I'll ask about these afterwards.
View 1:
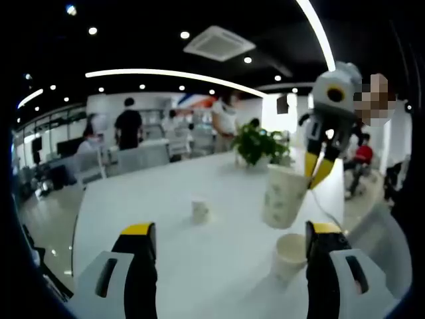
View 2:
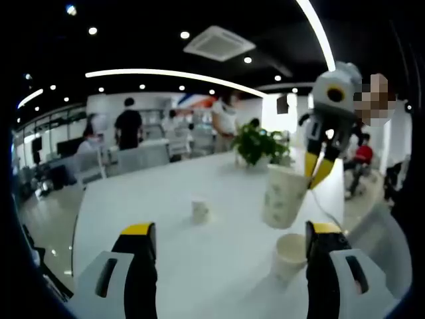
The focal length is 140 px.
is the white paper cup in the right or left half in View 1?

Right.

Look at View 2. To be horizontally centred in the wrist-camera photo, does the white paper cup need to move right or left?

Left.

